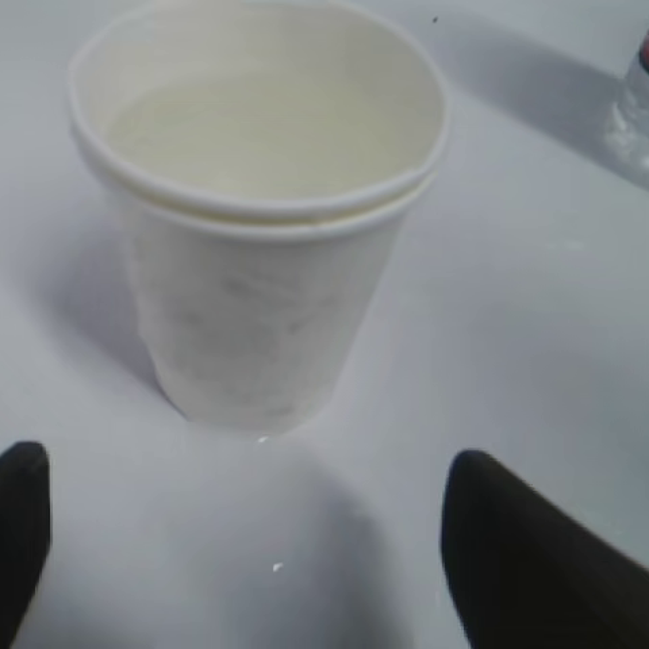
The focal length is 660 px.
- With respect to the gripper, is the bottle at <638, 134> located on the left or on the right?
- right
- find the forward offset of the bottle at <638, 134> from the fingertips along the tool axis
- ~5.7 inches
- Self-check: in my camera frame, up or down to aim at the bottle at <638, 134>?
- up
